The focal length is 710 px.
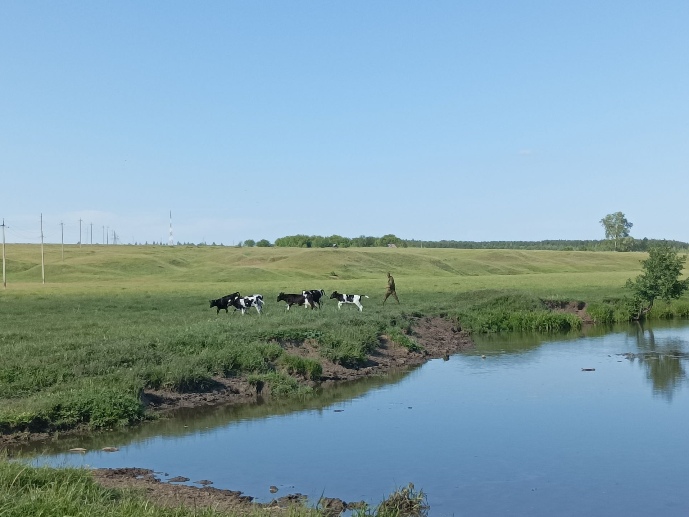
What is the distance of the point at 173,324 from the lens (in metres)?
25.1

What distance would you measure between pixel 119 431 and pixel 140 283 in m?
51.4

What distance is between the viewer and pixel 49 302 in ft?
119

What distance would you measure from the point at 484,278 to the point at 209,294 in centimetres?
3430

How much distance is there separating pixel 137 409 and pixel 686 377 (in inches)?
573

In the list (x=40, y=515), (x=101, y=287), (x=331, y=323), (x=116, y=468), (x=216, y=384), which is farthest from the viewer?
(x=101, y=287)

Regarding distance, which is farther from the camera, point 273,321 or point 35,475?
point 273,321

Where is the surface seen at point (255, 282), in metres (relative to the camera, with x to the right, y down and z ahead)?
(-8.13, 2.15, 64.50)

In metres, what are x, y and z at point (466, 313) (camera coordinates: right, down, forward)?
(5.70, 2.54, 33.00)

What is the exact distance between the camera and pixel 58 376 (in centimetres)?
1574

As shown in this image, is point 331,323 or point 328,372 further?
point 331,323

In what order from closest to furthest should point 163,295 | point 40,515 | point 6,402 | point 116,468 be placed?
point 40,515, point 116,468, point 6,402, point 163,295

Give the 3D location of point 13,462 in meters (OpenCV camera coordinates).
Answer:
(-4.37, 2.69, 9.33)

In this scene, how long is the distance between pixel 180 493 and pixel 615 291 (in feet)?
133

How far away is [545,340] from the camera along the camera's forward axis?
28.3 meters

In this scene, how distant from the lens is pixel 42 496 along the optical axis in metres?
7.54

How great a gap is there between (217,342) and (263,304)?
1377cm

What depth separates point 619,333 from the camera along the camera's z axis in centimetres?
2963

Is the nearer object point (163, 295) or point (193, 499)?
point (193, 499)

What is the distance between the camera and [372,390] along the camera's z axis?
1831 centimetres

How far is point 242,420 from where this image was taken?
15023 millimetres

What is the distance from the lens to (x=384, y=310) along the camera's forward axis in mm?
30563

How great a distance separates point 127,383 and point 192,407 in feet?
5.35
